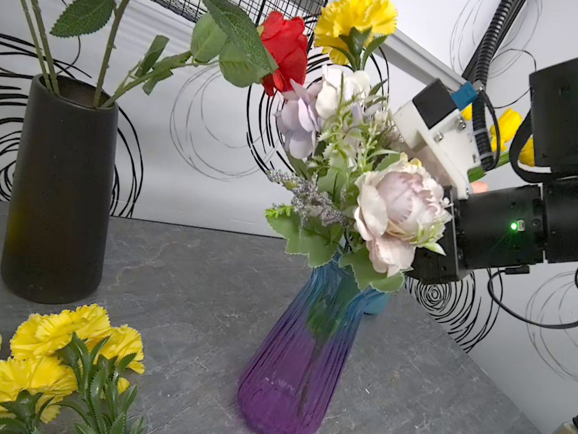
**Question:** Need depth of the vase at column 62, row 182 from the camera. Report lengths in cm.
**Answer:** around 36.3 cm

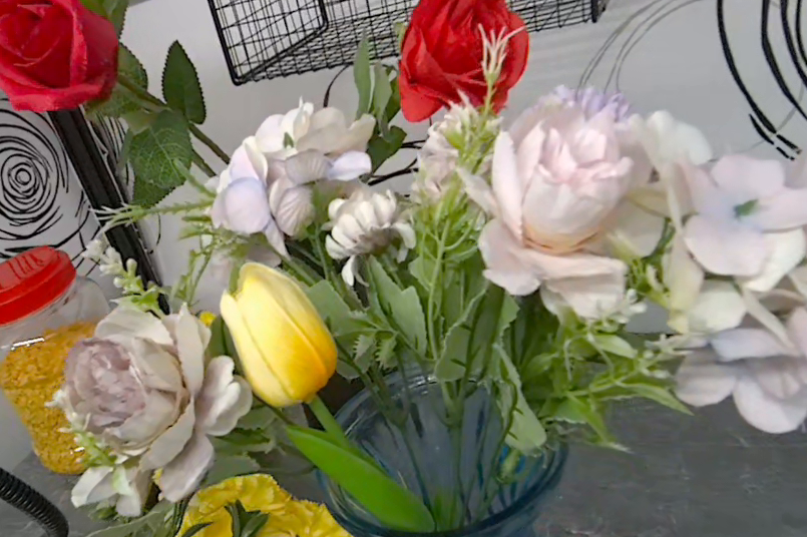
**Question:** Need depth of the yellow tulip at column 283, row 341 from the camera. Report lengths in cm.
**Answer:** around 21.7 cm

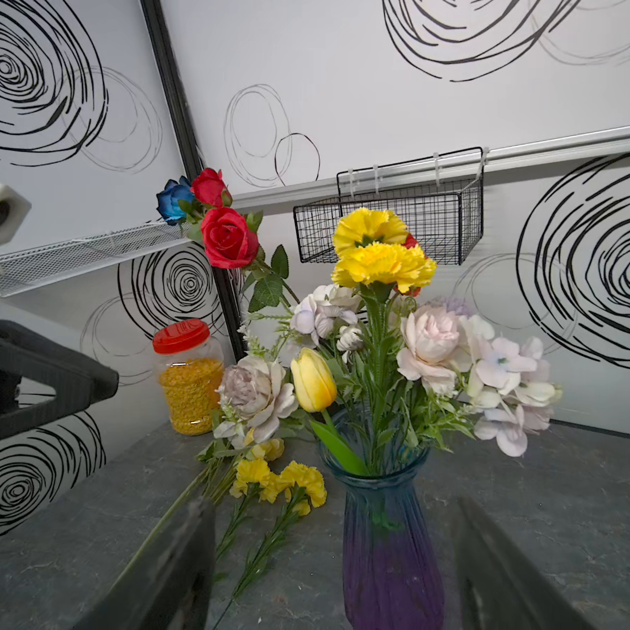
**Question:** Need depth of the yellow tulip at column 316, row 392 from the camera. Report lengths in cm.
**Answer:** around 26.9 cm

